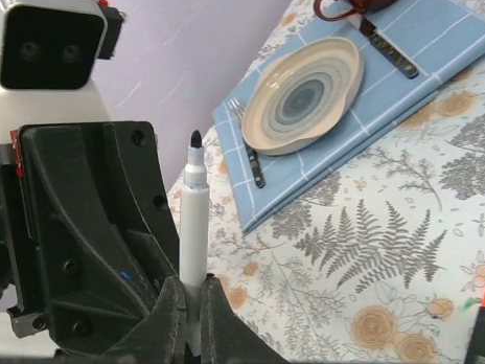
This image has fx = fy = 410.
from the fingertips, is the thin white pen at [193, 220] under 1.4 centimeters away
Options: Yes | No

No

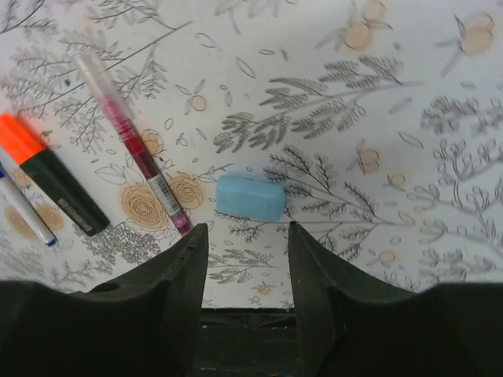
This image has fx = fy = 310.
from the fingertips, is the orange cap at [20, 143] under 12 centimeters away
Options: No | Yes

No

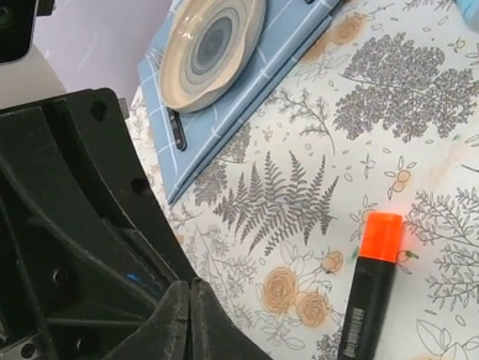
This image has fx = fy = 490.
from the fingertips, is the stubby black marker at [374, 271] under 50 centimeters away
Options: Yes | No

Yes

